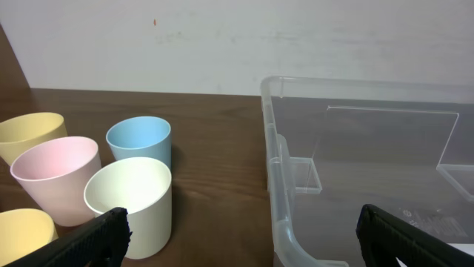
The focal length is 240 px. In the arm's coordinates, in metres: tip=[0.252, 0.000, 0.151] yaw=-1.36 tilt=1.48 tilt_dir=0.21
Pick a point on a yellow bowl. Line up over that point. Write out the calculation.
Yellow bowl: pixel (27, 225)
Spot straight below the gripper: below the image
Gap right in the image: about -0.172 m
Gap up in the image: about 0.065 m
Image right, in the arm's axes = (cos(yaw), sin(yaw)) = (cos(-1.36), sin(-1.36)) = (0.209, -0.978)
Image up, in the arm's axes = (-sin(yaw), cos(yaw)) = (0.978, 0.209)
Move = gap right * image right + gap up * image up = -0.172 * (0.209, -0.978) + 0.065 * (0.978, 0.209) = (0.028, 0.182) m
Target = tip + move = (0.252, 0.000) + (0.028, 0.182) = (0.280, 0.182) m
Distance to move = sqrt(0.028^2 + 0.182^2) = 0.184 m
Already lined up (within 0.02 m)? 0.184 >= 0.02, so no
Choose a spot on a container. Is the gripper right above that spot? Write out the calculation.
Container: pixel (369, 139)
Spot straight below the gripper: below the image
Gap right in the image: about 0.205 m
Gap up in the image: about 0.247 m
Image right, in the arm's axes = (cos(yaw), sin(yaw)) = (cos(-1.36), sin(-1.36)) = (0.209, -0.978)
Image up, in the arm's axes = (-sin(yaw), cos(yaw)) = (0.978, 0.209)
Move = gap right * image right + gap up * image up = 0.205 * (0.209, -0.978) + 0.247 * (0.978, 0.209) = (0.284, -0.149) m
Target = tip + move = (0.252, 0.000) + (0.284, -0.149) = (0.536, -0.149) m
Distance to move = sqrt(0.284^2 + (-0.149)^2) = 0.321 m
Lined up (within 0.02 m)? 0.321 >= 0.02, so no
